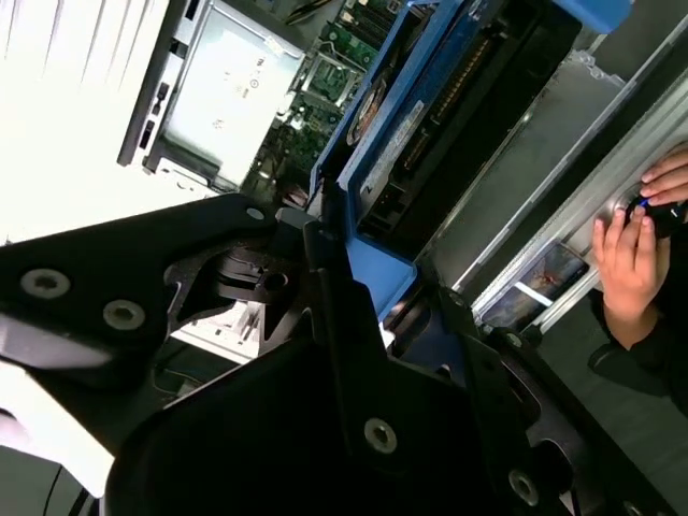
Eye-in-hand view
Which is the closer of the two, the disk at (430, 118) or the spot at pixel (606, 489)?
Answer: The spot at pixel (606, 489), it seems.
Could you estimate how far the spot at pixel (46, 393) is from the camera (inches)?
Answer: Around 2.4 inches.
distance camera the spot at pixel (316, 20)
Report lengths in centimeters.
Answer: Somewhere near 45.3 centimeters.
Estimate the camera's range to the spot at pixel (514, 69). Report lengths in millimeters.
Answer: 110 millimeters or so.
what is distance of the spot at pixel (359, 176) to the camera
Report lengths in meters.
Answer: Around 0.153 meters.
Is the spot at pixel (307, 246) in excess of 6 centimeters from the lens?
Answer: yes
